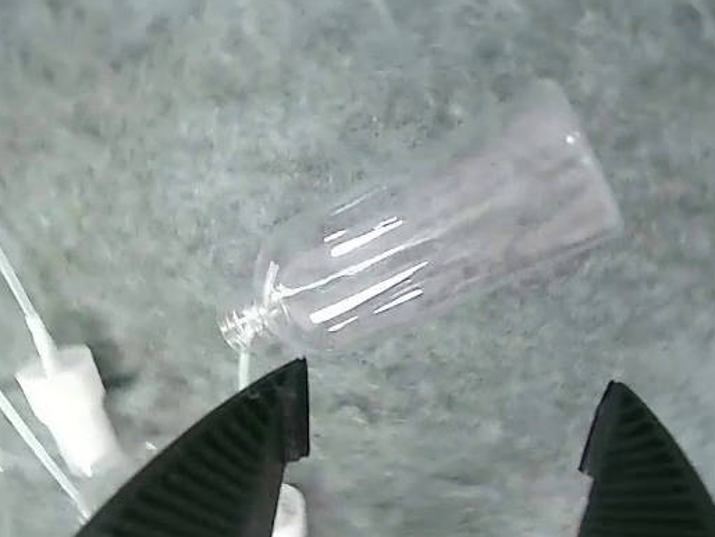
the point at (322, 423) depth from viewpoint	22 centimeters
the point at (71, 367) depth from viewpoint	20 centimeters
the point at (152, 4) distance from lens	17 centimeters
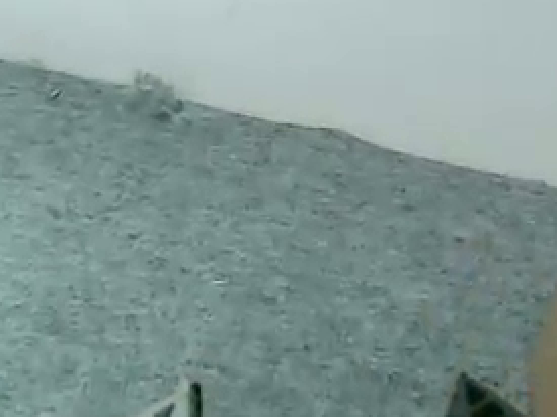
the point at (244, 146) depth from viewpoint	48 centimeters
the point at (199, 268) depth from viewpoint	38 centimeters
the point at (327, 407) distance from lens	32 centimeters
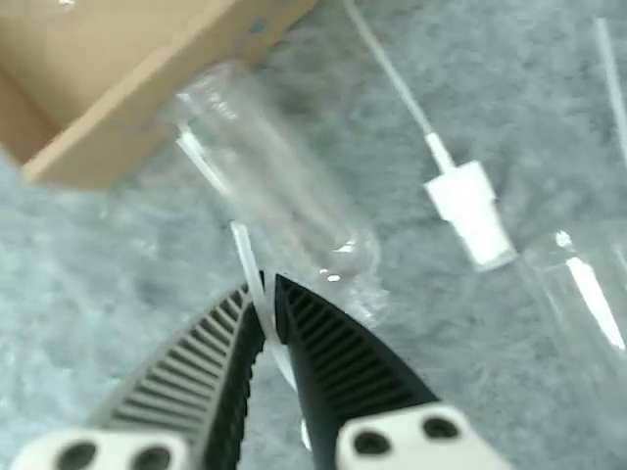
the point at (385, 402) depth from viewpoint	9 centimeters
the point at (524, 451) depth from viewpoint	19 centimeters
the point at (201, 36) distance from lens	15 centimeters
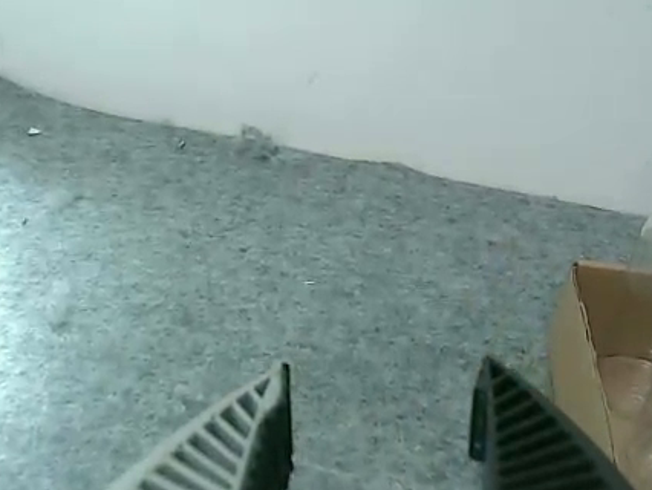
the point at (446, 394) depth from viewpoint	31 centimeters
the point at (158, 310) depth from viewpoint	35 centimeters
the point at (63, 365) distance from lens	32 centimeters
